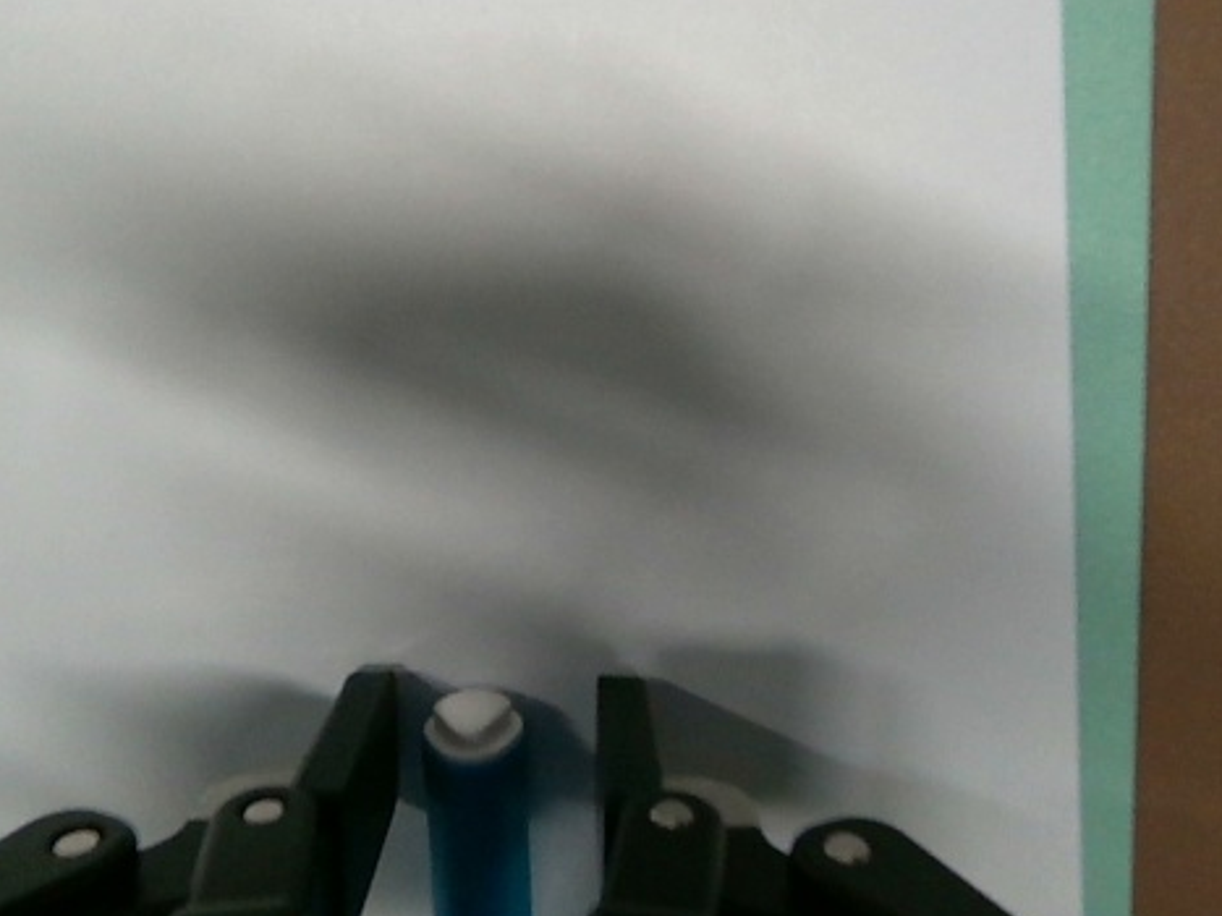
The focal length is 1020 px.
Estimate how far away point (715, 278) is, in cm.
14.8
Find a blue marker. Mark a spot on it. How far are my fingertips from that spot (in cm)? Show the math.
Where the fingertips would meet: at (502, 739), depth ≈ 16.4 cm
Blue marker: at (472, 734), depth ≈ 15.0 cm
Ahead = object depth − fingertip depth = 15.0 − 16.4 = -1.4 cm
Right of the fingertips ≈ -0.4 cm
Down from the fingertips ≈ -0.6 cm
Distance = √(ahead² + right² + down²) = √((-1.4)² + (-0.4)² + (-0.6)²) = 1.6 cm
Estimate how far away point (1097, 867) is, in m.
0.165
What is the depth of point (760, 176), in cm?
14.5
